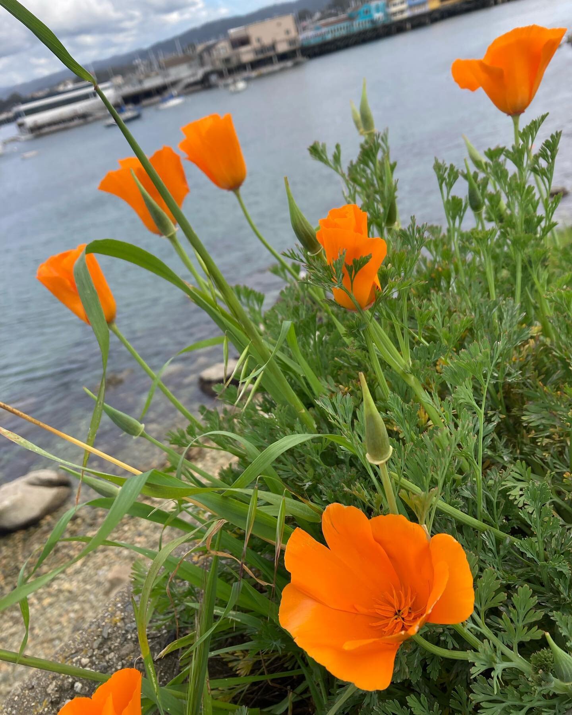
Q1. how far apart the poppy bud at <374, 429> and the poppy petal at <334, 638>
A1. approximately 7.1 cm

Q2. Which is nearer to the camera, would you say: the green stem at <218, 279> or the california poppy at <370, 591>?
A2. the california poppy

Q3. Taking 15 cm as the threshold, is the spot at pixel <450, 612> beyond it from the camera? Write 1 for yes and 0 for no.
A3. 1

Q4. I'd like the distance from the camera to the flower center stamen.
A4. approximately 28.0 cm

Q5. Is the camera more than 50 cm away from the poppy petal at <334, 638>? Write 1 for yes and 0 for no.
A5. 0

